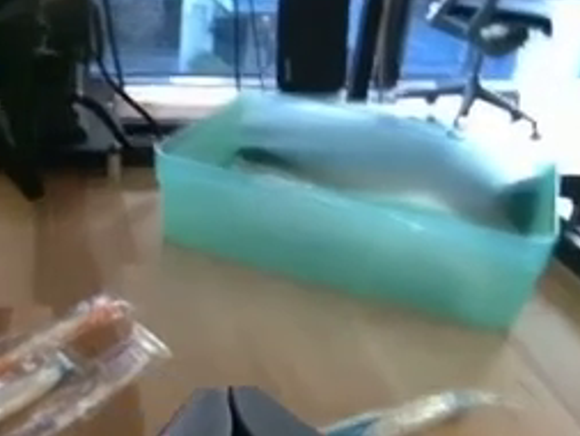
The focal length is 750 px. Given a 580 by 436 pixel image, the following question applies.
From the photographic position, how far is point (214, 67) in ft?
11.95

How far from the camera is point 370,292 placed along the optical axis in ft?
1.60

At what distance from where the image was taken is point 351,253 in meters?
0.48

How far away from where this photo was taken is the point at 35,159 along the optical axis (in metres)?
0.34

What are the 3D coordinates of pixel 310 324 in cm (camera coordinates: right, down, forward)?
(1.1, 6.4, 45.0)

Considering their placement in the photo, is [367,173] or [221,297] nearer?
[221,297]

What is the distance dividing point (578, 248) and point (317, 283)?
19.8 cm

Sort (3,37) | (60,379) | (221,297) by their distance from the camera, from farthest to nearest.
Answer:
(221,297), (60,379), (3,37)

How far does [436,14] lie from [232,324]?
317.4cm

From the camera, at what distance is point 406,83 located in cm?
370.8

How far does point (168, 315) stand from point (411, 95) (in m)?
3.35

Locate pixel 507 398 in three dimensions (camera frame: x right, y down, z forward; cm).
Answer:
(11.5, 9.8, 41.5)

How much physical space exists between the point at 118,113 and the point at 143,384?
33.3 cm

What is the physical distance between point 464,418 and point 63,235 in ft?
0.95

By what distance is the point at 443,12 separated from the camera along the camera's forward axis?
3.41m

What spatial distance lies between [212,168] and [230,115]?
156 mm

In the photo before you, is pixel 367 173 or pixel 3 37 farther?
pixel 367 173

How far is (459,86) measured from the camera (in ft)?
12.24

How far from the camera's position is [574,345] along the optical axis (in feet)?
1.55

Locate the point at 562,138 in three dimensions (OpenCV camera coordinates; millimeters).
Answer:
(1184, -339, 3573)

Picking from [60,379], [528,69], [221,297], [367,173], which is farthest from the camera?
[528,69]

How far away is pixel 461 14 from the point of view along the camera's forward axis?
343.2 centimetres

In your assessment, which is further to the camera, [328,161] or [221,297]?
[328,161]
